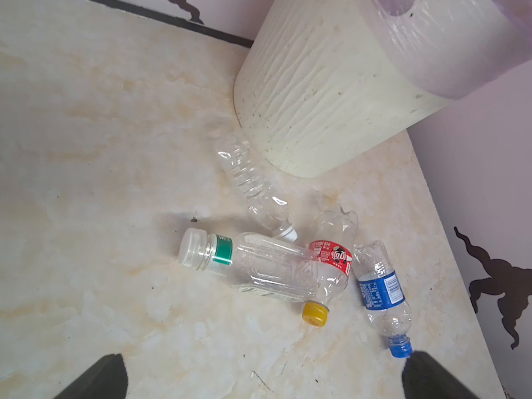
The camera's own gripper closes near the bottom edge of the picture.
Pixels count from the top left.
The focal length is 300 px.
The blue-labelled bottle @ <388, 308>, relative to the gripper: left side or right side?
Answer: Right.
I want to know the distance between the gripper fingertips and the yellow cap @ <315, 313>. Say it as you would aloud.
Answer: Eleven inches.
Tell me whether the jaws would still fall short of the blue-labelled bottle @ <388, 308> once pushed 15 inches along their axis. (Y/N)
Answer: N.
